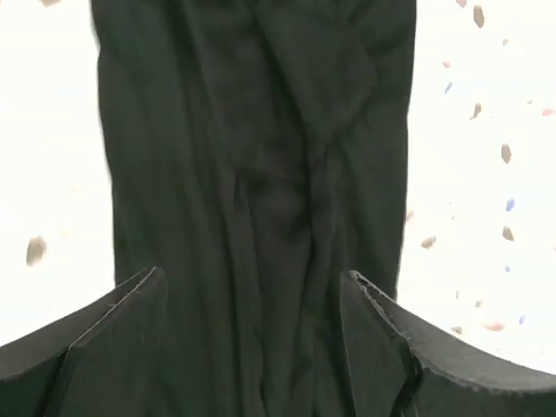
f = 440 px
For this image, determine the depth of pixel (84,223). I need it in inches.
11.2 in
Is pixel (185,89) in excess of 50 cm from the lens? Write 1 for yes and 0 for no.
0
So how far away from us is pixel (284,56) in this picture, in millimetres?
309 mm
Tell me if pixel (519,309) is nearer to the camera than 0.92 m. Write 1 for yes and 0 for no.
1
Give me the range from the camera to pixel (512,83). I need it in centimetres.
38.6 cm
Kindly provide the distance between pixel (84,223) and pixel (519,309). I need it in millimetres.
367 mm
